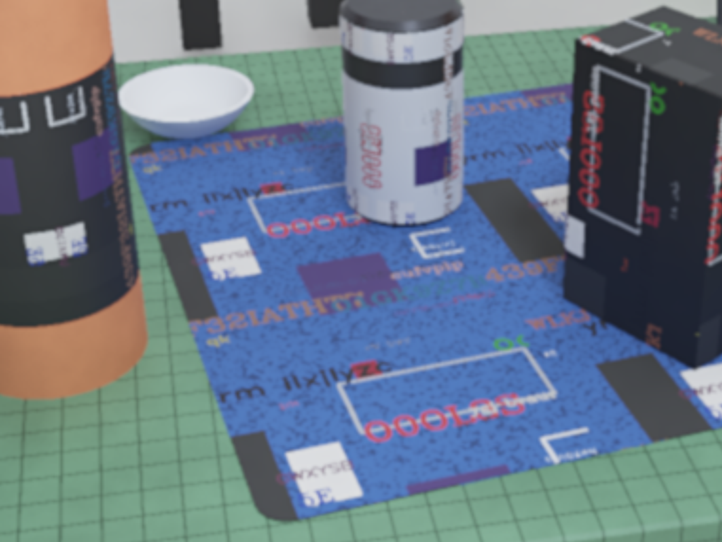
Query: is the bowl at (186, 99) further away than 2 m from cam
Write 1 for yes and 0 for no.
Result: 0
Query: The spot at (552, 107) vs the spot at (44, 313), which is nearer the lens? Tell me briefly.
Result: I'd say the spot at (44, 313).
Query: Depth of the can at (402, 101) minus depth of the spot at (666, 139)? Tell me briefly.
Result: My estimate is 0.12 m.
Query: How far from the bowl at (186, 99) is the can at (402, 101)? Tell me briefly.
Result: It's about 0.23 m.
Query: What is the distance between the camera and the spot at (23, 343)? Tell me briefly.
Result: Close to 0.72 m.
